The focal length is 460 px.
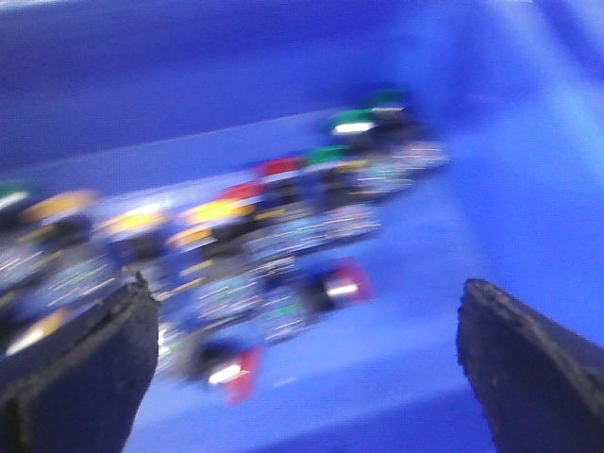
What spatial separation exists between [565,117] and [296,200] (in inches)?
7.37

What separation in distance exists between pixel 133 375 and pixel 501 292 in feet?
0.25

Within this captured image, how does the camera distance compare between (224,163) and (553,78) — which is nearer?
(553,78)

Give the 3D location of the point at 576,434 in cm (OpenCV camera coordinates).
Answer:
(4.0, 3.3, 6.8)

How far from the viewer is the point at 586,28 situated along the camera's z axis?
11.56 inches

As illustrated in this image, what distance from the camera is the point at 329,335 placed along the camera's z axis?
345mm

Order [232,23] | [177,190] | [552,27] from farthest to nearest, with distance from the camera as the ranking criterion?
[177,190] → [552,27] → [232,23]

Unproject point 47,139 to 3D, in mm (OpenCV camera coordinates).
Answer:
(-193, -50, 352)

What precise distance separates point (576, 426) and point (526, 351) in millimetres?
14

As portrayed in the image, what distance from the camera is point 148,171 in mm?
385

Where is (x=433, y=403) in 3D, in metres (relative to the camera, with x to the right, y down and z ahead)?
(0.093, 0.141, 0.333)

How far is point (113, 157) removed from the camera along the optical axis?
0.39 metres

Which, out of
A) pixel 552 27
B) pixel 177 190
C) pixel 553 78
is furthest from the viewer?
pixel 177 190

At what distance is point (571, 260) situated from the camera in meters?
0.28

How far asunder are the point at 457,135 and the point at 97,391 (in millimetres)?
334

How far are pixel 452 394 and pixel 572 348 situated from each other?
0.29 meters

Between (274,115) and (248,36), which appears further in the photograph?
(274,115)

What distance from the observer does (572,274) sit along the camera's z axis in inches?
11.05

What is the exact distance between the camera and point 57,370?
0.07m

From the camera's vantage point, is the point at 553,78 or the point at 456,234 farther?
the point at 456,234

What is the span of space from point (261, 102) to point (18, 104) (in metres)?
0.17

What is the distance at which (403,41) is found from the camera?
0.37 m

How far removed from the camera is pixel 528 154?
288 millimetres
